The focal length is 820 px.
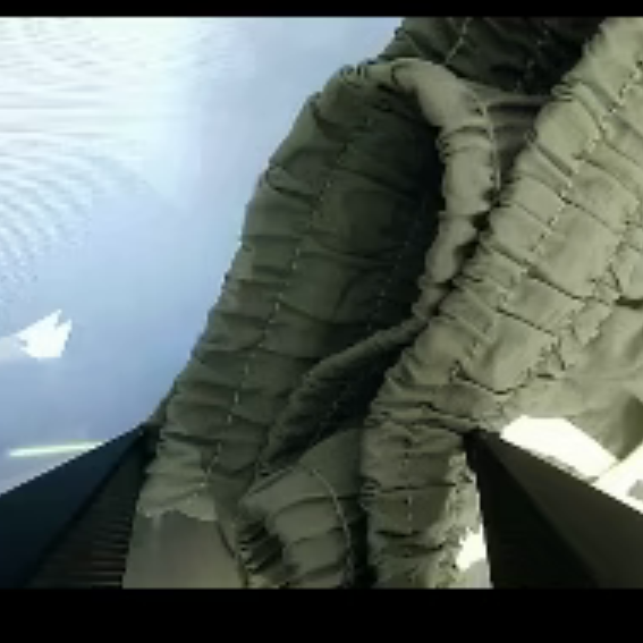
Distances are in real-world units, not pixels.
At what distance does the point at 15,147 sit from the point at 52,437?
0.187 feet

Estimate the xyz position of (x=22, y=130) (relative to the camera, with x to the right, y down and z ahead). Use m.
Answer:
(-0.049, -0.031, 0.131)

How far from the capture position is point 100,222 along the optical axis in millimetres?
145

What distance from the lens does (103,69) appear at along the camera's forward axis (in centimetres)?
13.4

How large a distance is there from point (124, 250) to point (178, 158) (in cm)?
2.0

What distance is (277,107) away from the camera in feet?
0.501

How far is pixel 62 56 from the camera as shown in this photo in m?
0.129

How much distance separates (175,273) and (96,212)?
0.066 feet

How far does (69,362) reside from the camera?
153 mm

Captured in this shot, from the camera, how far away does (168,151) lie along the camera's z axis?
0.146 m

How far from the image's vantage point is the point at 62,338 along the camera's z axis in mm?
150

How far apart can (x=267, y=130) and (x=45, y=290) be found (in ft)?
0.166

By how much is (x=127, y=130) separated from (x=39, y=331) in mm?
40

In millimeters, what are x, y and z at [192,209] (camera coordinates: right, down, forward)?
(-24, -21, 153)

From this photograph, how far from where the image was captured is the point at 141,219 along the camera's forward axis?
14.9 centimetres

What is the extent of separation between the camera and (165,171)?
0.147 metres

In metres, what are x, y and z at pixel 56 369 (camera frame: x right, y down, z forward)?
(-0.050, 0.009, 0.152)
